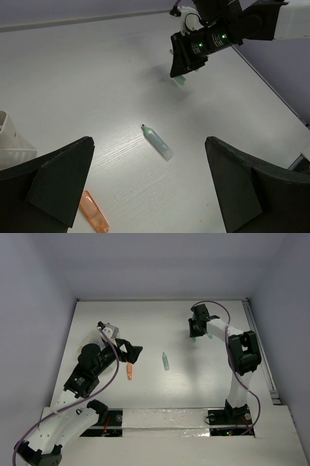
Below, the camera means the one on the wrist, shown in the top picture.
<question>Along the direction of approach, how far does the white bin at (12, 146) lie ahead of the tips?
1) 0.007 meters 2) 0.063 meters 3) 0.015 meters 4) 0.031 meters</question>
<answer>2) 0.063 meters</answer>
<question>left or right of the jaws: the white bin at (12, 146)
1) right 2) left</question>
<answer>2) left</answer>
